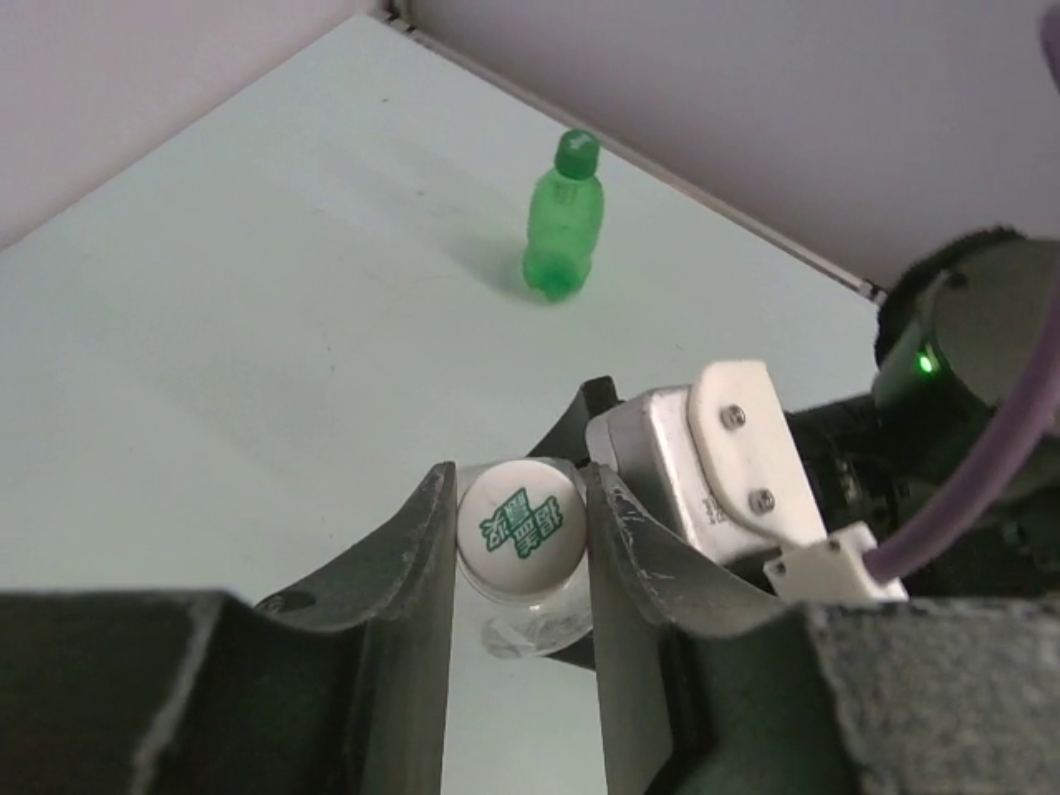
Comparing the translucent green bottle with the white cap at <517, 532>, the object at greater depth is the translucent green bottle.
Comparing how far the pale mint table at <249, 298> and the green cap at <573, 153> are from the camera, the nearer is the green cap.
The true width of the translucent green bottle is 2.3 inches.
The true width of the green cap at <573, 153> is 1.2 inches.
